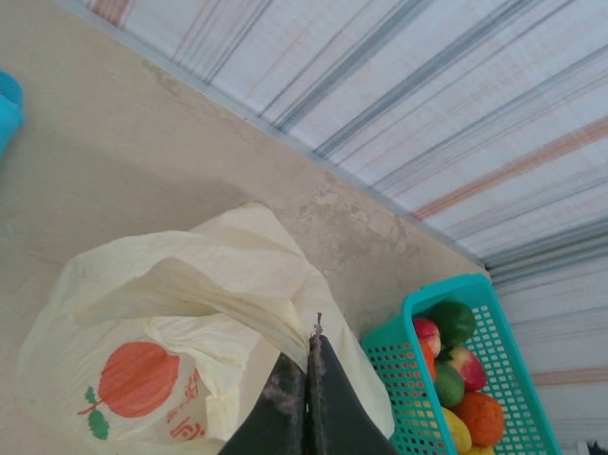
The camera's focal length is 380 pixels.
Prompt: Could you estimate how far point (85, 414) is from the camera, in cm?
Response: Looks like 27.6 cm.

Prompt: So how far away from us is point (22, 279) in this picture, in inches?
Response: It's roughly 11.2 in from the lens.

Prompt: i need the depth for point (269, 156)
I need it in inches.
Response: About 20.6 in.

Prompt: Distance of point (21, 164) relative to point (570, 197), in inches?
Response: Close to 32.5 in.

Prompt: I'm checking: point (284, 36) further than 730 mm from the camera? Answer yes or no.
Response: no

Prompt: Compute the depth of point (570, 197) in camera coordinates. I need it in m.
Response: It's 0.690 m away.

